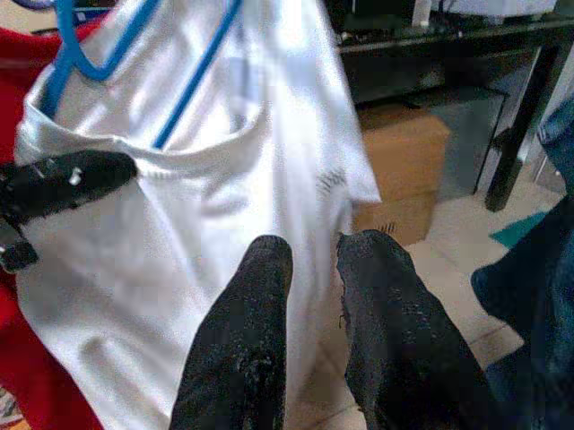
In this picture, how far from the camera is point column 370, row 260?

8.2 centimetres

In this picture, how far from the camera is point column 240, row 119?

29.3 centimetres

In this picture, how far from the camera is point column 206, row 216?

28.6 centimetres

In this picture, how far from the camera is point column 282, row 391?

6.2 centimetres

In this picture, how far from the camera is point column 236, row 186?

29.7 centimetres

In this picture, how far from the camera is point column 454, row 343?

6.0 centimetres

